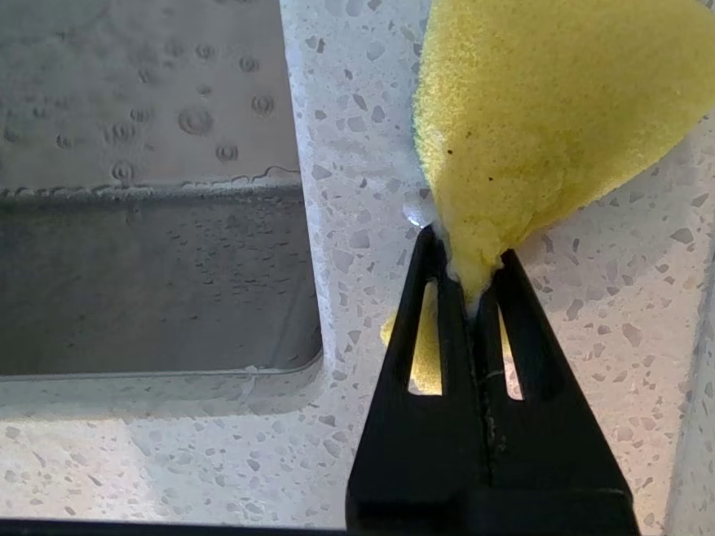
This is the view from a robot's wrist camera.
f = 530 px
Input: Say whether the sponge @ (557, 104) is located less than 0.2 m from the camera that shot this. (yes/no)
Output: yes
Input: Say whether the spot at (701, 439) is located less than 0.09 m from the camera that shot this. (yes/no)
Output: no
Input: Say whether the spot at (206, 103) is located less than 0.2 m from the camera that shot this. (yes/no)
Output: no
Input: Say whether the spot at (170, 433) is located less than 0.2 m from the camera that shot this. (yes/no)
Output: yes
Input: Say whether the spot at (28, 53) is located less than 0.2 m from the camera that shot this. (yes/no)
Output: no
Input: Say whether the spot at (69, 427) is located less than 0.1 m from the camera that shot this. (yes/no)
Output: no
